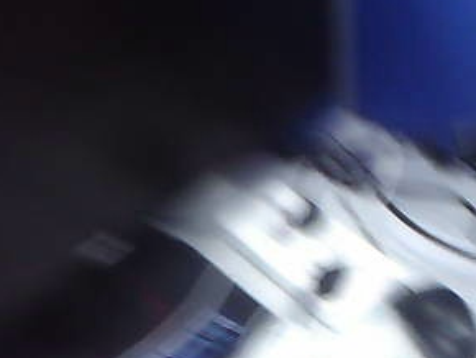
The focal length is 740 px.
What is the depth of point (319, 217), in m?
0.817
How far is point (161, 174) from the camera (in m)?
0.624
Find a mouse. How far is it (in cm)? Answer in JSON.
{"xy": [439, 319], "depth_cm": 68.0}
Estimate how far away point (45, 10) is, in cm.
48.4
